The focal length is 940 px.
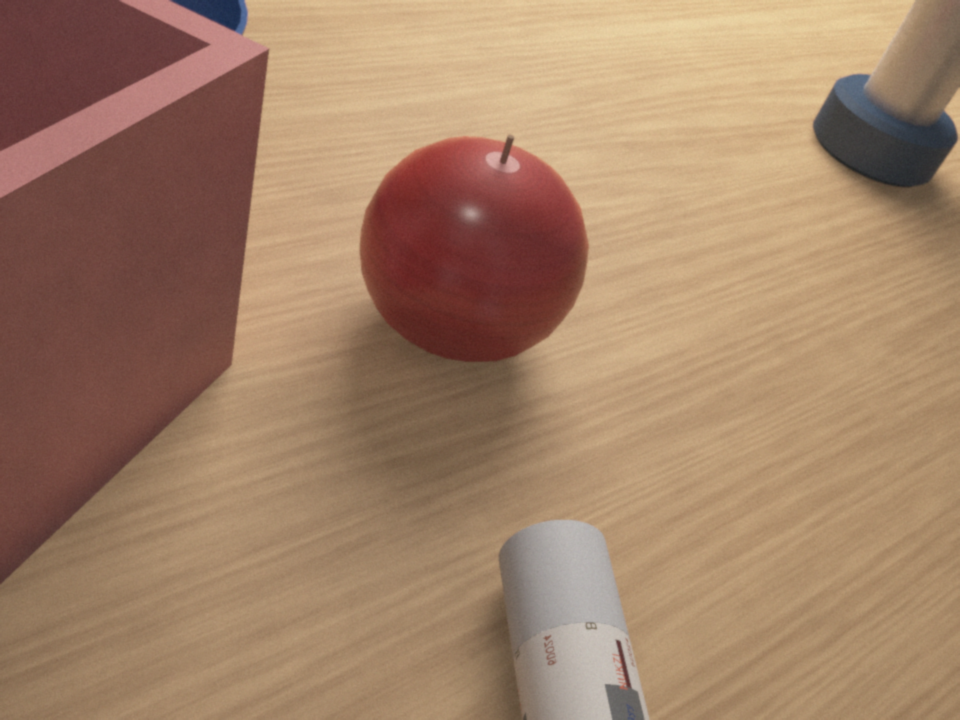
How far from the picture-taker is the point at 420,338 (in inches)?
13.00

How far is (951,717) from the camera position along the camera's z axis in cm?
30.2

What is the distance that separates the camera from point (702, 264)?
45.5cm

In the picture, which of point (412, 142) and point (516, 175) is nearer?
point (516, 175)

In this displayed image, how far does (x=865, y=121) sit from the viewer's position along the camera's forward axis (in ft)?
1.821

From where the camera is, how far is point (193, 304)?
0.279 meters

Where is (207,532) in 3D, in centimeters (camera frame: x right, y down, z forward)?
(-8.1, 5.1, 27.9)

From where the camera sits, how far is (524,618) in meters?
0.259

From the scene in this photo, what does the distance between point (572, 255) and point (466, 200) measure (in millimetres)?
43

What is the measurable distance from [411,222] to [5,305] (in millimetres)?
142

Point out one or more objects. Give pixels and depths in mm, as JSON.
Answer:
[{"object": "battery", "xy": [568, 626], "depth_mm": 251}]

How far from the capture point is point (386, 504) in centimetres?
30.4

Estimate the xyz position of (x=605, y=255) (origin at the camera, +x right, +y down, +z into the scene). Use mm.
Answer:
(58, -49, 439)

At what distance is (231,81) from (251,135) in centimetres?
2.5

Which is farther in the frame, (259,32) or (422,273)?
(259,32)

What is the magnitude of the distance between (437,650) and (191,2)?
34.9 centimetres

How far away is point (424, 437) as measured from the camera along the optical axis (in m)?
0.328

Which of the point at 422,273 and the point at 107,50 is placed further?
the point at 422,273
